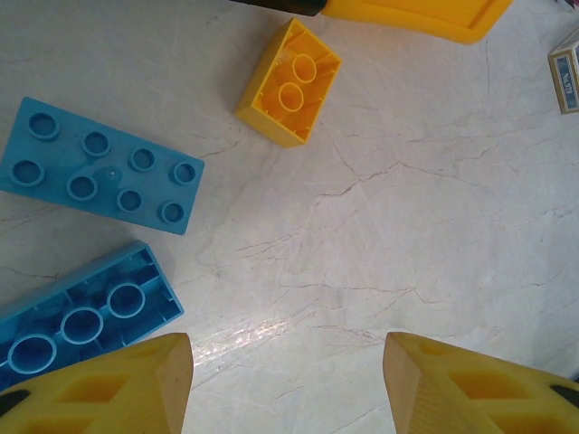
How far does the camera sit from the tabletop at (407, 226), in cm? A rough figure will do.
24
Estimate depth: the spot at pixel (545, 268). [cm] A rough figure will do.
33
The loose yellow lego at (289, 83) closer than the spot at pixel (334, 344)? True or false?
True.
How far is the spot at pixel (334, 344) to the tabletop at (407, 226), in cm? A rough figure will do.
9
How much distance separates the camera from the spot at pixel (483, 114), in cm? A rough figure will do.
27
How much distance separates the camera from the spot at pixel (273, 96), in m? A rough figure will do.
0.16
